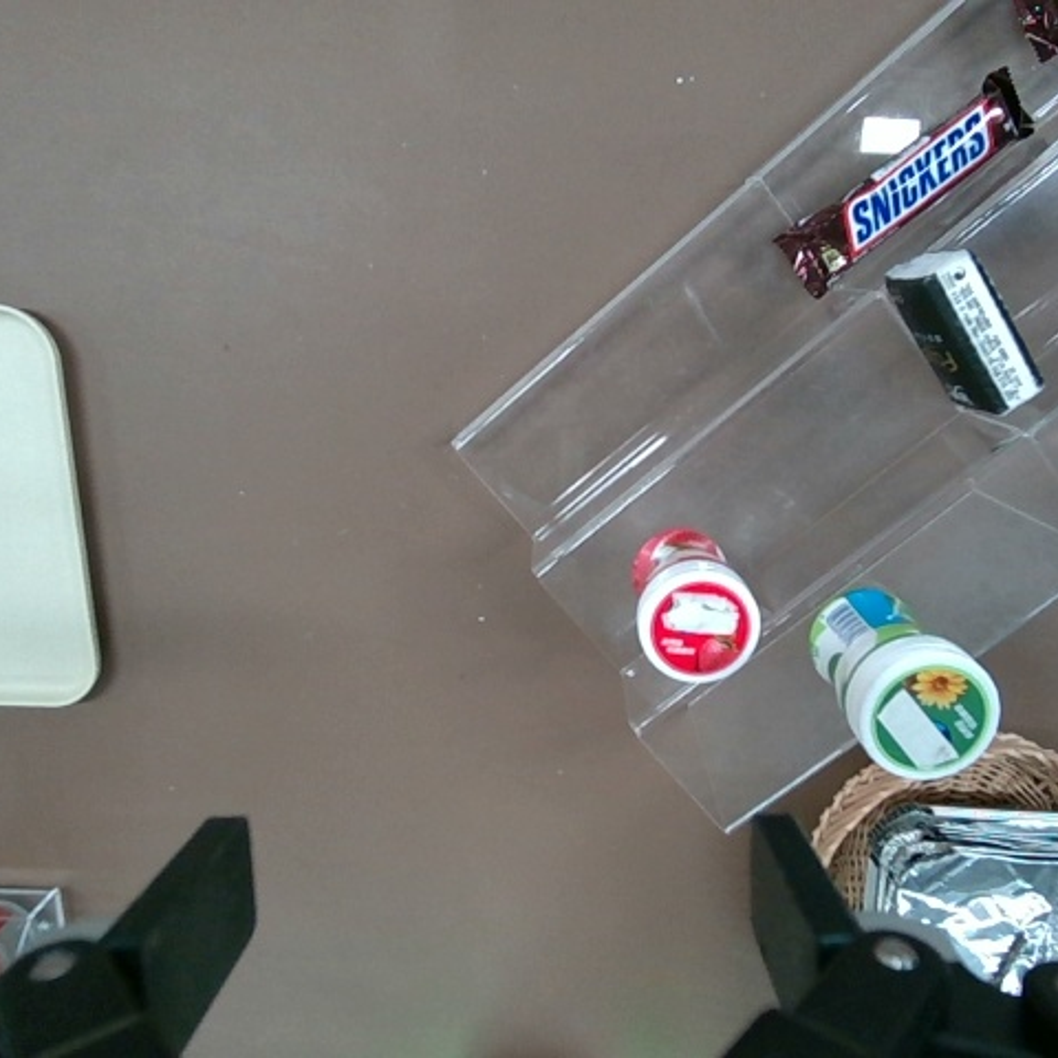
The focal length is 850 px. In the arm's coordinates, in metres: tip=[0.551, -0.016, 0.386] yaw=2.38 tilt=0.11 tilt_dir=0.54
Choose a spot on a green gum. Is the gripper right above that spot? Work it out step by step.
Green gum: at (911, 688)
Spot straight below the gripper: (564, 470)
Offset right in the picture ≈ 0.137 m
Offset up in the picture ≈ -0.048 m
Picture right, in the arm's axes = (cos(yaw), sin(yaw)) = (cos(2.38), sin(2.38)) = (-0.724, 0.690)
Picture up, in the arm's axes = (-sin(yaw), cos(yaw)) = (-0.690, -0.724)
Move = offset right × picture right + offset up × picture up = 0.137 × (-0.724, 0.690) + (-0.048) × (-0.690, -0.724) = (-0.066, 0.129) m
New position = tip + move = (0.551, -0.016) + (-0.066, 0.129) = (0.485, 0.113) m
Distance to move = √((-0.066)² + 0.129²) = 0.145 m
Lined up (within 0.02 m)? 0.145 ≥ 0.02, so no
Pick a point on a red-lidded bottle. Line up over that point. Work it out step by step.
Red-lidded bottle: at (693, 620)
Spot straight below the gripper: (564, 470)
Offset right in the picture ≈ 0.061 m
Offset up in the picture ≈ -0.041 m
Picture right, in the arm's axes = (cos(yaw), sin(yaw)) = (cos(2.38), sin(2.38)) = (-0.724, 0.690)
Picture up, in the arm's axes = (-sin(yaw), cos(yaw)) = (-0.690, -0.724)
Move = offset right × picture right + offset up × picture up = 0.061 × (-0.724, 0.690) + (-0.041) × (-0.690, -0.724) = (-0.016, 0.072) m
New position = tip + move = (0.551, -0.016) + (-0.016, 0.072) = (0.535, 0.056) m
Distance to move = √((-0.016)² + 0.072²) = 0.074 m
Lined up to begin with (within 0.02 m)? 0.074 ≥ 0.02, so no
